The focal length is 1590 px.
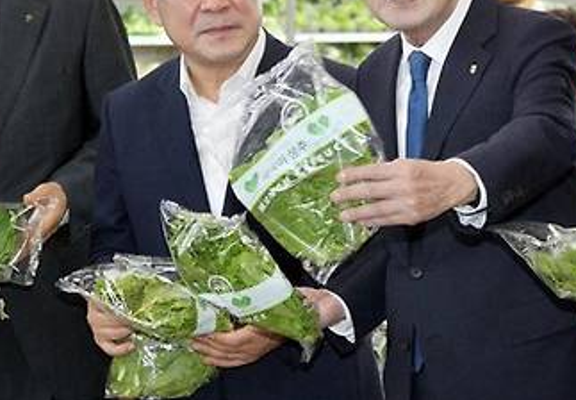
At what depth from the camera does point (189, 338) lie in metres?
2.89

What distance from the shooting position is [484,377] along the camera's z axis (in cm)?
290

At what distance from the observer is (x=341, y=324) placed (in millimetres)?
3009

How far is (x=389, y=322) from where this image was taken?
9.91ft

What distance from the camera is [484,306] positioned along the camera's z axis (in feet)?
9.53

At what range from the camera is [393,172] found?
2534 mm

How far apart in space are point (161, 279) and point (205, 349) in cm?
17

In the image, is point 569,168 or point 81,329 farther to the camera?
point 81,329

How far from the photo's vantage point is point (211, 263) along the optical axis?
2659mm

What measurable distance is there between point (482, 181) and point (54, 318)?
118cm

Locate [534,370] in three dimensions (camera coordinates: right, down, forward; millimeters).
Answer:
(452, 313, 2920)

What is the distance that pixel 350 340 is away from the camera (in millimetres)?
3060

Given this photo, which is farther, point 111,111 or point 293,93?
point 111,111

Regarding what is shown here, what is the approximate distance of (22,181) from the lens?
11.3 feet

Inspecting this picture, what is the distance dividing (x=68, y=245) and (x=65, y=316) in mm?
157

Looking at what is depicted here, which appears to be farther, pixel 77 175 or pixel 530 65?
pixel 77 175

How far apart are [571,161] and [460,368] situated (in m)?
0.43

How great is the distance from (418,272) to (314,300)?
0.20m

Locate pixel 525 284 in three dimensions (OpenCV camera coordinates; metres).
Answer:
(0.44, 0.16, 2.92)

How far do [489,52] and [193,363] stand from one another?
2.61ft

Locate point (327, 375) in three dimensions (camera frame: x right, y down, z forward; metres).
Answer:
(0.08, 0.34, 3.06)
